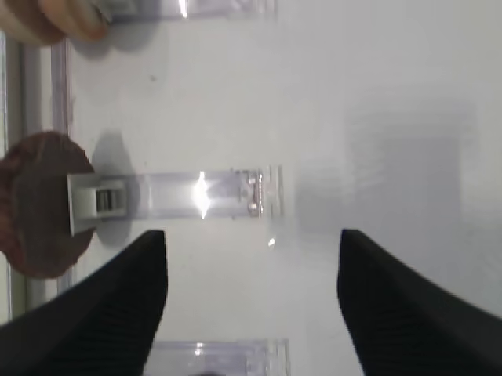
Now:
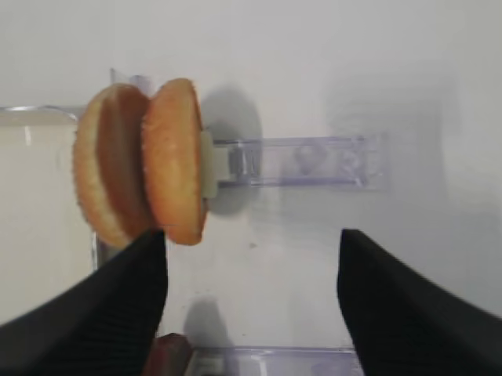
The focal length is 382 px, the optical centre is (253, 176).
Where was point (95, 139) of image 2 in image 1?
out of view
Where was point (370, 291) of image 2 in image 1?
on the gripper
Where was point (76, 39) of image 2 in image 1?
out of view
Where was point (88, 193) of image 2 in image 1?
out of view
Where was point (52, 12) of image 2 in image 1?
out of view
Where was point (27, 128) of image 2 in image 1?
out of view
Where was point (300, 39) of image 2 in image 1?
out of view
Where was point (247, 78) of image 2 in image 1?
out of view
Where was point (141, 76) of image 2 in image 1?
out of view
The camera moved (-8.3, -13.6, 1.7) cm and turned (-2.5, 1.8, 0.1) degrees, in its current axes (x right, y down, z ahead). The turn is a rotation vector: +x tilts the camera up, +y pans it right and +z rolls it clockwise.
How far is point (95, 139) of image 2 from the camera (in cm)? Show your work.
Match in image 1: out of view, so can't triangulate
Depth by eye ≈ 17.7 cm
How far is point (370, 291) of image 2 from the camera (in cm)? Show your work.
Match in image 1: it moves with the camera, so can't triangulate
Depth by eye ≈ 9.4 cm
